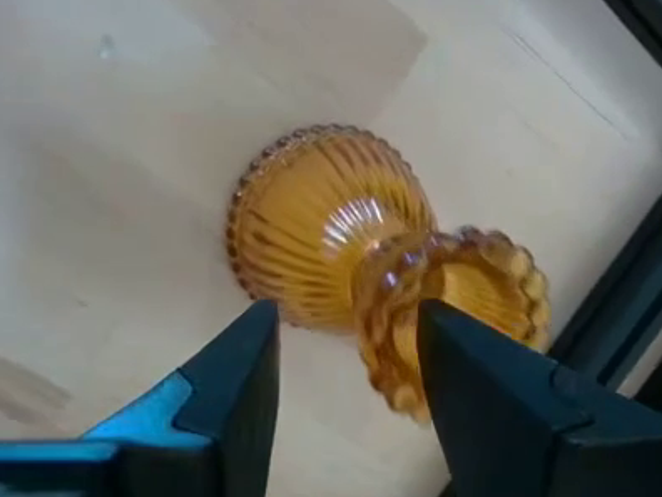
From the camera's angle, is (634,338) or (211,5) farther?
(634,338)

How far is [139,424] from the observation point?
61 mm

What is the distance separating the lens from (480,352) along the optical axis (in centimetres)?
8.3

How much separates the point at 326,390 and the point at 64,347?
0.305 feet

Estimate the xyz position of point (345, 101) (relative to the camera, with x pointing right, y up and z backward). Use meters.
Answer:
(0.005, 0.049, -0.181)

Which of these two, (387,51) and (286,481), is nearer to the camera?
(387,51)

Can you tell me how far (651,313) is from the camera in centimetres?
21.8

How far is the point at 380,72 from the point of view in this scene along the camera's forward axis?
0.18m

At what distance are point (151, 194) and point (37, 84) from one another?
4.5 centimetres

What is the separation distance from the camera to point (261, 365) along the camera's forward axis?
79mm

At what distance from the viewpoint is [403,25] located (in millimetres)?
181

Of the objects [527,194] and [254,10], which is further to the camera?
[527,194]

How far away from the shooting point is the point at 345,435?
0.21m

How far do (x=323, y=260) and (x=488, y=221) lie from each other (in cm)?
8.0

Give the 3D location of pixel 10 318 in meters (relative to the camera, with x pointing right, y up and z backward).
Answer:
(-0.100, -0.022, -0.166)

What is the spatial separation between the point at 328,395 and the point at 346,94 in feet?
0.36

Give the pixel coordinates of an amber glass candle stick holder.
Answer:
(336, 240)

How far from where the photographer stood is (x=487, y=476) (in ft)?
0.26
